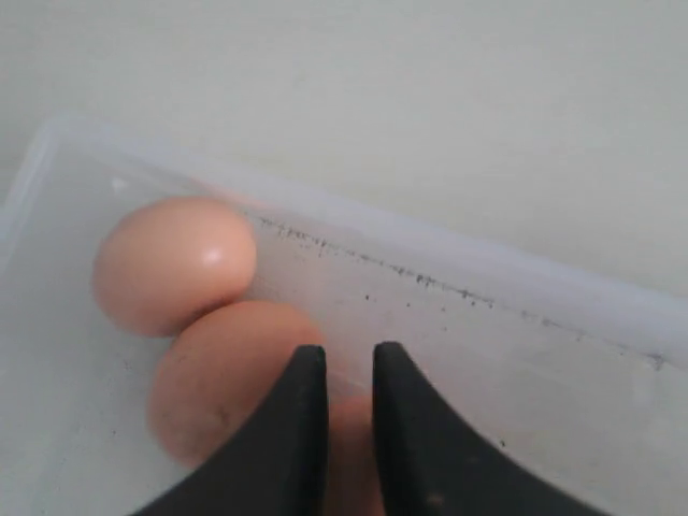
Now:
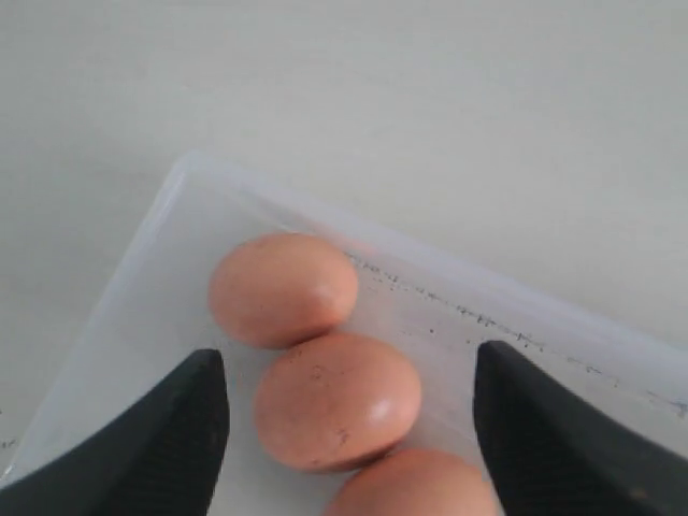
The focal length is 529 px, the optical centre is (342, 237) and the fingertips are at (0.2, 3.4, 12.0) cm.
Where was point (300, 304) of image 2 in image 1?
[188, 281]
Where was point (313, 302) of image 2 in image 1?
[203, 277]
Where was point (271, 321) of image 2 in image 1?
[158, 304]
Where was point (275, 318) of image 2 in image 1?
[162, 300]
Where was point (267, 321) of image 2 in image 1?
[153, 305]
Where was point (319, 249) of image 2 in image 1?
[212, 215]
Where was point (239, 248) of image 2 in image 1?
[123, 221]
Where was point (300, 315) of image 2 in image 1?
[189, 293]
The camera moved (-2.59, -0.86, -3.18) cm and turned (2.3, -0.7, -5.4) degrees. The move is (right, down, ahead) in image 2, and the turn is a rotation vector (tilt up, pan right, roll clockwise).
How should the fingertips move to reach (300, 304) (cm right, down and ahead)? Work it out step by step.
Same point in image 1: (188, 281)
Lens distortion: small
Corrected for the turn = (188, 281) rotated by (-2.3, 0.7, 5.4) degrees = (190, 288)
Shift in x = 190 - 300 = -110 px
Pixels from centre = 190 - 342 = -152 px
Depth = (focal length * move right - pixels from centre * move ahead) / shift = (529 * (-2.59) - (-152) * (-3.18)) / (-110) = (-1370.11 - 483.36) / (-110) = -1853.47 / (-110) = 16.8 cm
Right of the camera = (x - centre x) * depth / focal length = (300 - 342) * 16.8 / 529 = -1.3 cm
Down from the camera = (y - centre y) * depth / focal length = (304 - 237) * 16.8 / 529 = 2.1 cm
From the fingertips = (right, down, depth) - fingertips = (-1.3, 2.1, 16.8) - (0.2, 3.4, 12.0) = (-1.5, -1.3, 4.8) cm
Would the fingertips close on that exact spot? no
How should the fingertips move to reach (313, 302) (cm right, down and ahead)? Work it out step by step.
Same point in image 1: (203, 277)
Lens distortion: small
Corrected for the turn = (203, 277) rotated by (-2.3, 0.7, 5.4) degrees = (205, 285)
Shift in x = 205 - 313 = -108 px
Pixels from centre = 205 - 342 = -137 px
Depth = (focal length * move right - pixels from centre * move ahead) / shift = (529 * (-2.59) - (-137) * (-3.18)) / (-108) = (-1370.11 - 435.66) / (-108) = -1805.77 / (-108) = 16.7 cm
Right of the camera = (x - centre x) * depth / focal length = (313 - 342) * 16.7 / 529 = -0.9 cm
Down from the camera = (y - centre y) * depth / focal length = (302 - 237) * 16.7 / 529 = 2.1 cm
From the fingertips = (right, down, depth) - fingertips = (-0.9, 2.1, 16.7) - (0.2, 3.4, 12.0) = (-1.1, -1.3, 4.7) cm
Would the fingertips close on that exact spot? no
